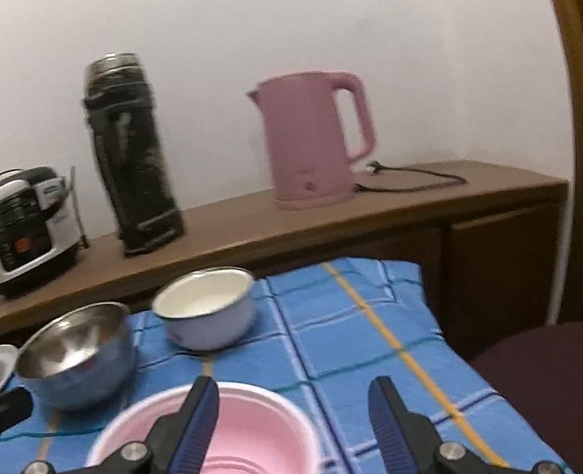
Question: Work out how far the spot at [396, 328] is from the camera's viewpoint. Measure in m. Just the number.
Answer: 0.292

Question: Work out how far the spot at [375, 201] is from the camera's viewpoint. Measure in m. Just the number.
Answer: 0.548

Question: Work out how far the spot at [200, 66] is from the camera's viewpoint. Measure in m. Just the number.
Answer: 0.745

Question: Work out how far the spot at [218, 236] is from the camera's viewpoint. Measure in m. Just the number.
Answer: 0.514

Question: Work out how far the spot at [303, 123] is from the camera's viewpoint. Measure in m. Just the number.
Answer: 0.551

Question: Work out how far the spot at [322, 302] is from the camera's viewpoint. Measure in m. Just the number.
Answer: 0.362

